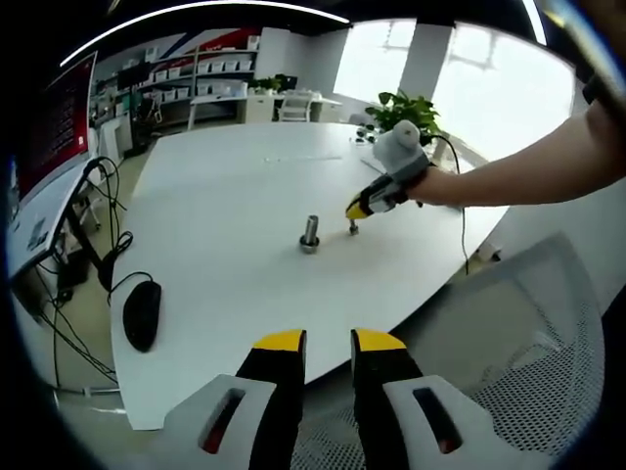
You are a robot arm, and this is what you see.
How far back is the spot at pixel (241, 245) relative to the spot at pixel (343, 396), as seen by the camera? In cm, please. 14.9
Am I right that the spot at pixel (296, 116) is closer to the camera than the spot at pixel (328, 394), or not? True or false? False.
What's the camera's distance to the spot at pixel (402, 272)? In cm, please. 38.0
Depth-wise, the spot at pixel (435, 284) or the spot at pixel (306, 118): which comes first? spot at pixel (435, 284)
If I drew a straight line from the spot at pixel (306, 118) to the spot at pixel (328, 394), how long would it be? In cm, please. 360.3
